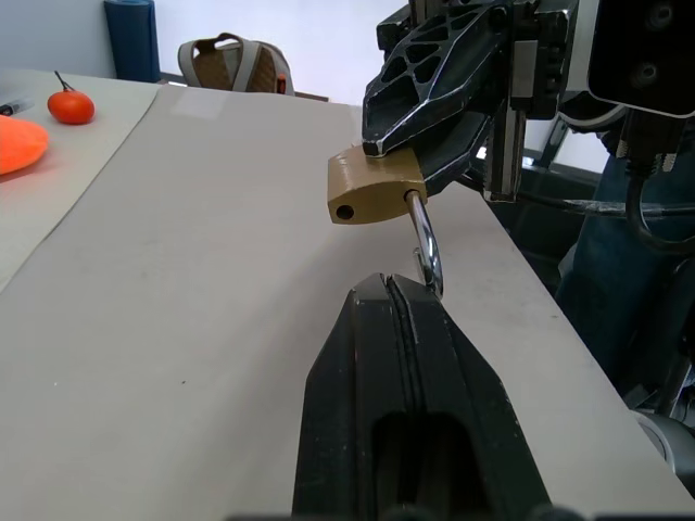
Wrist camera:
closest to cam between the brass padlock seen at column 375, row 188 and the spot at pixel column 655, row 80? the brass padlock seen at column 375, row 188
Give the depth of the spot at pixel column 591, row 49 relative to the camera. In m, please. 0.136 m
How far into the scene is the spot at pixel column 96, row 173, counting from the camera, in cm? 38.7 cm
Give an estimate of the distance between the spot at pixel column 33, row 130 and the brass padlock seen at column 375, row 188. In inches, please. 16.4 in
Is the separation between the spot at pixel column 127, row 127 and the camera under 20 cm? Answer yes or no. no
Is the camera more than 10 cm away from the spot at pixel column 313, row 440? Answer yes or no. no
